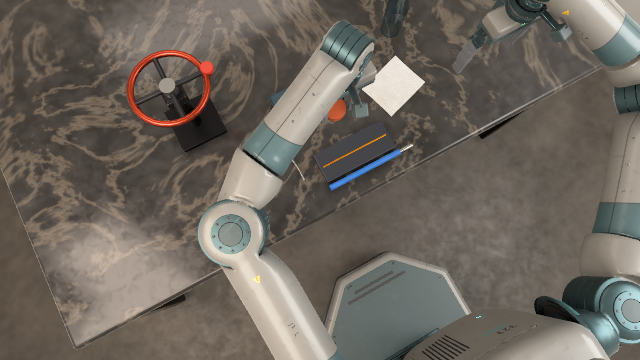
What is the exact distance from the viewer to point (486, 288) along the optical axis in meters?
1.774

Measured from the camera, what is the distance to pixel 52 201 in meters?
1.054

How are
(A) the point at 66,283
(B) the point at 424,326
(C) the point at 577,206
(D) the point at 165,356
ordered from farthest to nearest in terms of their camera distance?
(C) the point at 577,206, (D) the point at 165,356, (B) the point at 424,326, (A) the point at 66,283

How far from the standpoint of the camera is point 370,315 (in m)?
1.485

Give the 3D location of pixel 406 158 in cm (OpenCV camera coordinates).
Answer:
(24.2, -6.0, 111.2)

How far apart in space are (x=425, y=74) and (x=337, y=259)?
36.75 inches

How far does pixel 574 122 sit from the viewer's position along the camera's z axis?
194.8 centimetres

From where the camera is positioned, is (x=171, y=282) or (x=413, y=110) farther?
(x=413, y=110)

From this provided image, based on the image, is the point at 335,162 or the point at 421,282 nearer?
the point at 335,162

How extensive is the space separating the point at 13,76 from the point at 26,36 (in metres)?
0.126

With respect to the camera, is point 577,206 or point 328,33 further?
point 577,206

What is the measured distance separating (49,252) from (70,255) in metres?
0.055

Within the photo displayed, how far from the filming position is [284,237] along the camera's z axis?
106.2cm

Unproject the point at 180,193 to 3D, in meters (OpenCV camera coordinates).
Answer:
(-0.376, 0.036, 1.070)

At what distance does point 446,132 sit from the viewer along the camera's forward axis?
113.1 cm

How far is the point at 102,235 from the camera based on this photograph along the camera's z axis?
3.414 feet

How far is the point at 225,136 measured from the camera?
1106 millimetres

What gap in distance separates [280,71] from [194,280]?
24.57 inches

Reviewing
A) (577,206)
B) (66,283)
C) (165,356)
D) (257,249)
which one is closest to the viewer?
(257,249)

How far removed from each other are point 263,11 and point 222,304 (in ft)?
3.937

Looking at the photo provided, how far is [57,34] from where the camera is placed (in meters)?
1.149

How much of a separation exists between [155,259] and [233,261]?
549mm

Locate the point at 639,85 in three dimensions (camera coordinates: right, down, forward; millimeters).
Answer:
(607, -179, 754)
